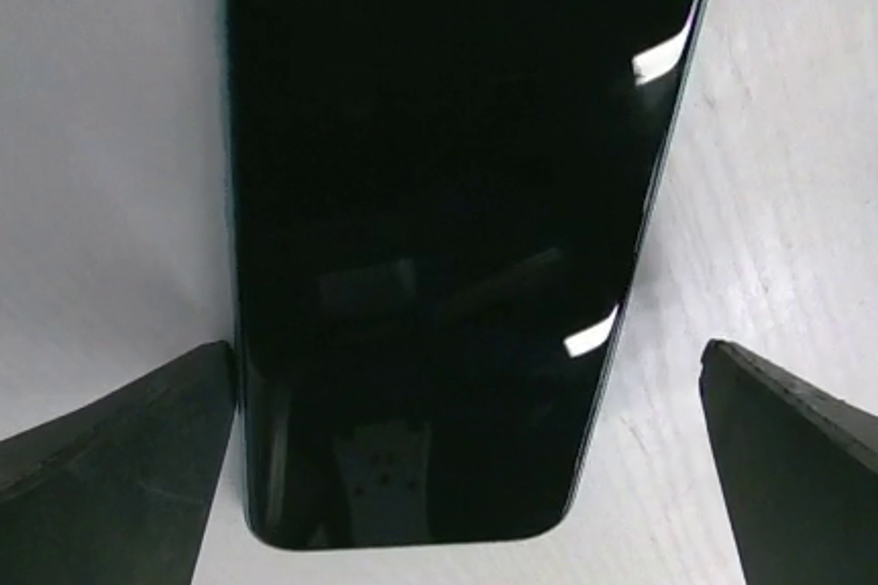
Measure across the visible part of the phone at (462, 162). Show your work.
Real size ~ 7.0 cm
Edges: (233, 162), (661, 162)
Size in the image = 661 - 233 = 428 px
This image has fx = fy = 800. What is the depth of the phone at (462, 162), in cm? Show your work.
Depth = focal length * real size / size in the image = 800 * 7.0 / 428 = 13.1 cm
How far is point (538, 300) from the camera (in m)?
0.147
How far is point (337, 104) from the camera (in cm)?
12.1
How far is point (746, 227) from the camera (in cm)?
15.4
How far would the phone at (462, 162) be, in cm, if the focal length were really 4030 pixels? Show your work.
Depth = focal length * real size / size in the image = 4030 * 7.0 / 428 = 65.9 cm
